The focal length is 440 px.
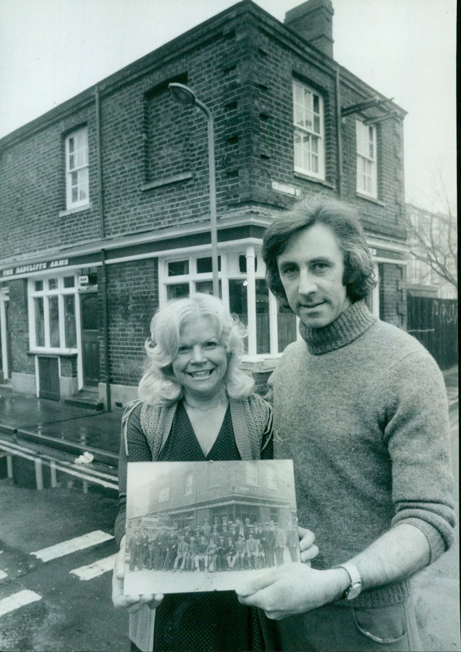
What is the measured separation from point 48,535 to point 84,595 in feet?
2.97

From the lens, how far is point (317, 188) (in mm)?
2160

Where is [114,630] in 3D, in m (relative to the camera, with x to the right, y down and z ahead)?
(-0.62, 1.64, 2.35)

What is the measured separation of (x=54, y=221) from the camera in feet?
10.2

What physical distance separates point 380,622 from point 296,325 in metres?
1.31

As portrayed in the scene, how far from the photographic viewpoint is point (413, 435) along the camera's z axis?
96 centimetres

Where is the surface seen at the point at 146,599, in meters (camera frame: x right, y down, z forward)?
(-0.20, 0.65, 1.03)

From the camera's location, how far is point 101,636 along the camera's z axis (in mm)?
2299

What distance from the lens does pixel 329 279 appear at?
1166 millimetres

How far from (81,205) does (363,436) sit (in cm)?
246

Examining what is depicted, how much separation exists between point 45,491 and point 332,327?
4.11 m

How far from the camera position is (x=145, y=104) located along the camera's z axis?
7.91 feet

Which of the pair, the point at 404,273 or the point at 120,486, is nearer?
the point at 120,486

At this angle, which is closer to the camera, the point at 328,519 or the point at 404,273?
the point at 328,519

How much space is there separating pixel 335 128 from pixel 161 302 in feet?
4.21

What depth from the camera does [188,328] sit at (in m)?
1.29

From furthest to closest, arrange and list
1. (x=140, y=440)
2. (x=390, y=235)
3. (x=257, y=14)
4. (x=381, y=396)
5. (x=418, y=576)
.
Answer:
1. (x=418, y=576)
2. (x=390, y=235)
3. (x=257, y=14)
4. (x=140, y=440)
5. (x=381, y=396)

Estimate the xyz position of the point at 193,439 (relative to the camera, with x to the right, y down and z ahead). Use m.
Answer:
(-0.11, 0.33, 1.28)

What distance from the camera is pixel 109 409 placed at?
9.21ft

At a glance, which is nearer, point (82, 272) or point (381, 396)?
point (381, 396)

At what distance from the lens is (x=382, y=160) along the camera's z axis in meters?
2.06

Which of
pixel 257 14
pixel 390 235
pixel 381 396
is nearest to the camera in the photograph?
pixel 381 396

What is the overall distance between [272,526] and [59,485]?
4062 millimetres
